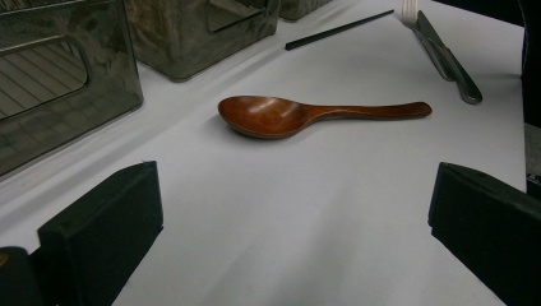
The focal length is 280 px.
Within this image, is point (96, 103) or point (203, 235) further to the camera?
point (96, 103)

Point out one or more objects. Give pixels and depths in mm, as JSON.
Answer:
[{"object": "spoon", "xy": [306, 115], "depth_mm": 207}]

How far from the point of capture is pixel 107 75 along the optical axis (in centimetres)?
17.2

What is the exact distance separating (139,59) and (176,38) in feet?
0.181

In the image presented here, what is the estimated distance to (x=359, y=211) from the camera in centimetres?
16.9

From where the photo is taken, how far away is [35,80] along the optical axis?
206 millimetres

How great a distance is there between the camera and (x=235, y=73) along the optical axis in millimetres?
250

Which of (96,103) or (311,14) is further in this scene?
(311,14)

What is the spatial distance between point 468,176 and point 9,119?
197 millimetres

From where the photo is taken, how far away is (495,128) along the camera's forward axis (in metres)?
0.247

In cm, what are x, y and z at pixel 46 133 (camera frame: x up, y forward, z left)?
(1.2, 15.9, 13.0)

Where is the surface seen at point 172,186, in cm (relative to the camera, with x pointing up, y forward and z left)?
(-2.0, 16.3, 5.8)

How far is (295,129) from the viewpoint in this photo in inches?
7.86

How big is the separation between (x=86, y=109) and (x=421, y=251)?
218 mm

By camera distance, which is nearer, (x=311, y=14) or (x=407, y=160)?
(x=407, y=160)

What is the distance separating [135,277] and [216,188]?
6.1 centimetres

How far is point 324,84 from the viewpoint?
10.12 inches

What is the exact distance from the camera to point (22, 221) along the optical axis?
13.8 centimetres
